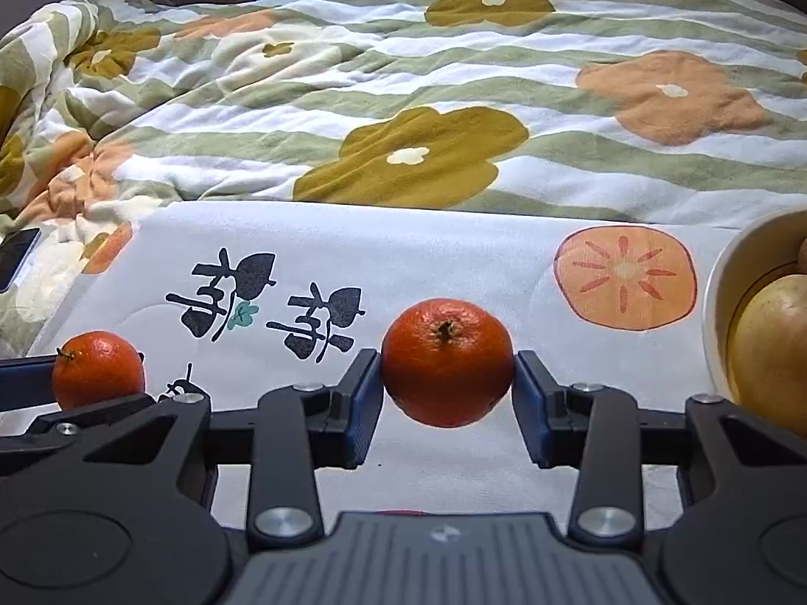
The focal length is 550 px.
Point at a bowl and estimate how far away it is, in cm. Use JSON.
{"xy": [760, 253], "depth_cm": 26.3}
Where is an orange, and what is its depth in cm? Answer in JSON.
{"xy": [445, 353], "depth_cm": 12.7}
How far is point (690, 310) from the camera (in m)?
0.271
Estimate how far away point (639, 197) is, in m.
0.605
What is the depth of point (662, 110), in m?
0.731
